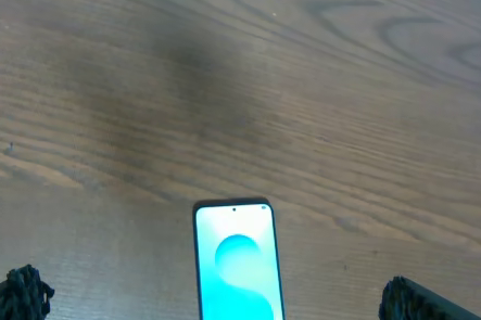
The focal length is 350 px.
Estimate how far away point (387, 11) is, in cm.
43.3
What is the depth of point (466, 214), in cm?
39.4
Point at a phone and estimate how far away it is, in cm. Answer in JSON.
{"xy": [238, 271], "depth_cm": 31.2}
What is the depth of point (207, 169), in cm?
33.5
